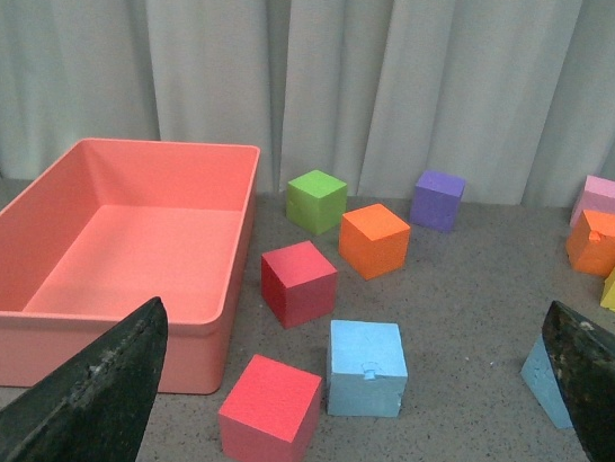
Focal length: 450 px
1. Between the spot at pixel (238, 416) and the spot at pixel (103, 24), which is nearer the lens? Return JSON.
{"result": "spot at pixel (238, 416)"}
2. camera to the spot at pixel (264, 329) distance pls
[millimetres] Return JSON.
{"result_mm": 471}
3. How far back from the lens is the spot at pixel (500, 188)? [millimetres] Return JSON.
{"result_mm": 700}
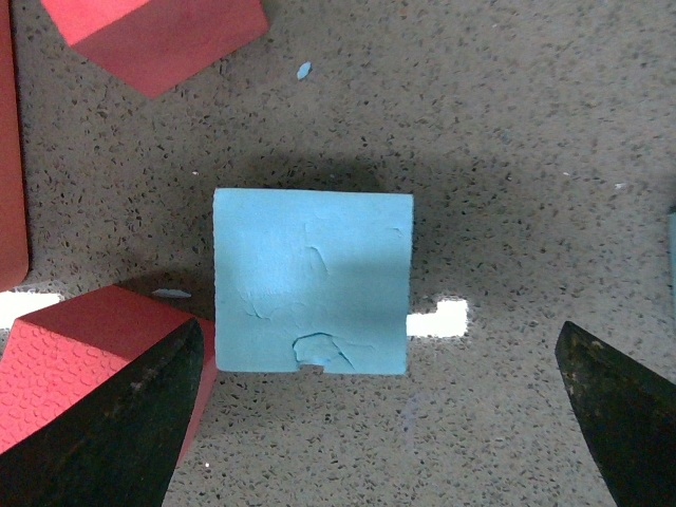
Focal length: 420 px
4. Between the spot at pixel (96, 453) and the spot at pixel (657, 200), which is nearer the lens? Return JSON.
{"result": "spot at pixel (96, 453)"}
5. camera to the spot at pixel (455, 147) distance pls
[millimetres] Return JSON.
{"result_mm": 186}
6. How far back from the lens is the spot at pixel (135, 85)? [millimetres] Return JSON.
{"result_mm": 161}
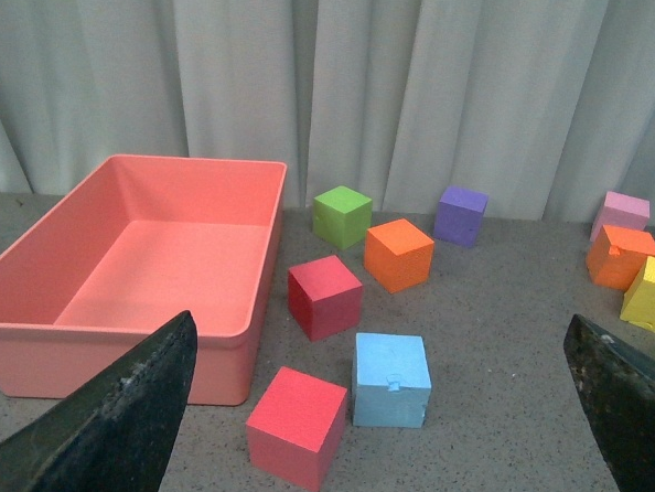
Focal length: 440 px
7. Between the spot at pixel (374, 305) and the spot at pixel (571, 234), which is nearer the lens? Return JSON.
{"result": "spot at pixel (374, 305)"}
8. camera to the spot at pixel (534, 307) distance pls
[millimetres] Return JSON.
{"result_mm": 537}
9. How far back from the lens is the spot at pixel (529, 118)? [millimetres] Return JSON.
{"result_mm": 617}
